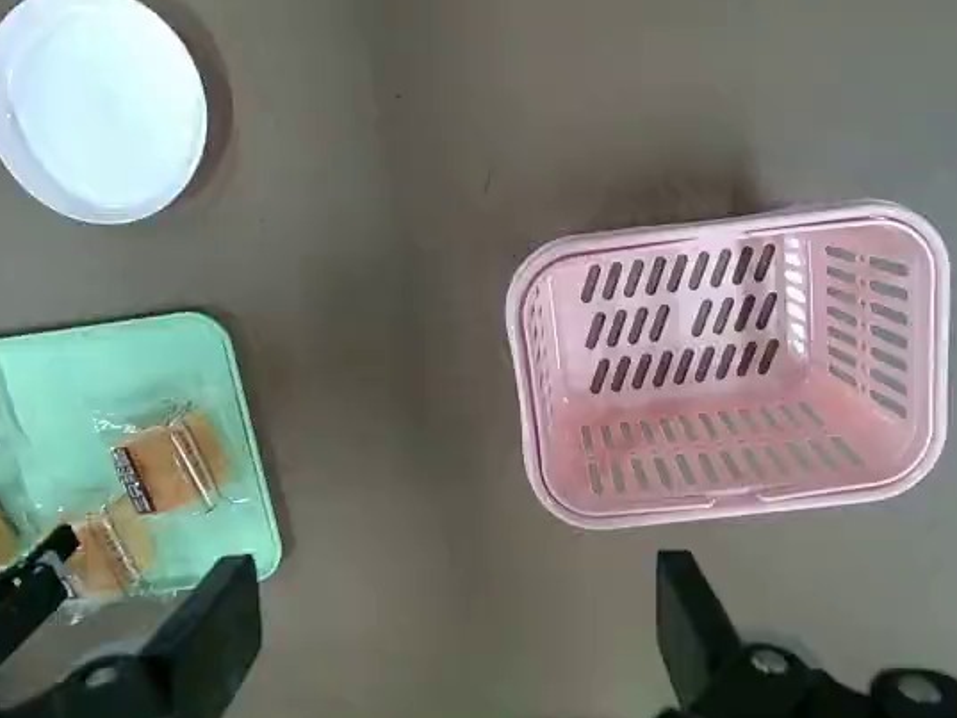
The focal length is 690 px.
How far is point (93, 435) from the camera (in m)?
0.636
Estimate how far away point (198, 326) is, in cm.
60.5
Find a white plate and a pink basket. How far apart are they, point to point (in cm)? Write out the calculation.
White plate: pixel (93, 98), depth: about 56.2 cm
Pink basket: pixel (731, 366), depth: about 59.3 cm
Offset across the image: about 57.7 cm
Depth offset = 59.3 - 56.2 = 3.1 cm
Total distance = sqrt(offset across the image^2 + depth offset^2) = sqrt(57.7^2 + 3.1^2) = 57.8 cm
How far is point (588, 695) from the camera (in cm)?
67.5
